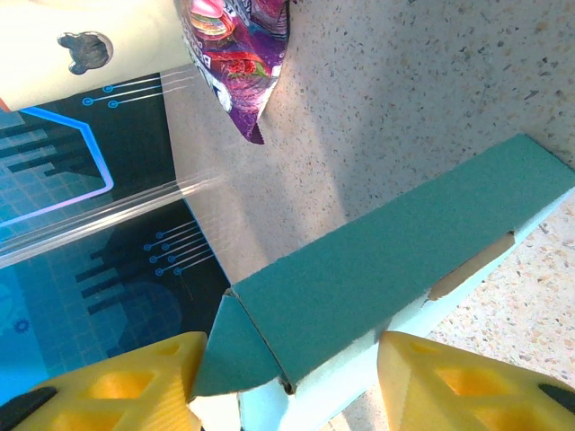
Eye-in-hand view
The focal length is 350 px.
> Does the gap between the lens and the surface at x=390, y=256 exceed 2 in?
Yes
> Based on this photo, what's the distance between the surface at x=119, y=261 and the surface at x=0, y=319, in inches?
Roughly 10.1 in
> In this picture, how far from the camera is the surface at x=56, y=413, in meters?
Roughly 0.057 m
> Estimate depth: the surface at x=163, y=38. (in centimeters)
Roughly 33.5 cm
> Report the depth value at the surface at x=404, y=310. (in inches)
Roughly 3.5 in
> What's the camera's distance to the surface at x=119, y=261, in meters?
Roughly 0.847 m
